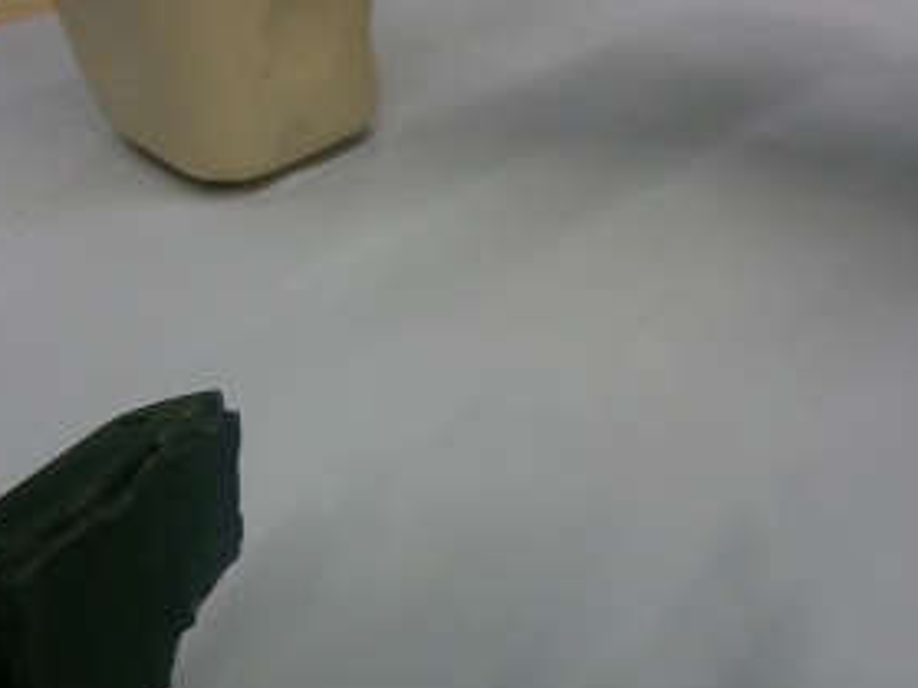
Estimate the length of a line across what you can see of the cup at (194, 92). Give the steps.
Actual span ≈ 9.6 cm
Endpoints: (93, 92), (376, 92)
Span in the image = 376 − 93 = 283 px
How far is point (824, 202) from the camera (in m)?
0.266
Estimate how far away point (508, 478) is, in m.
0.173
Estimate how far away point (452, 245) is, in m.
0.235
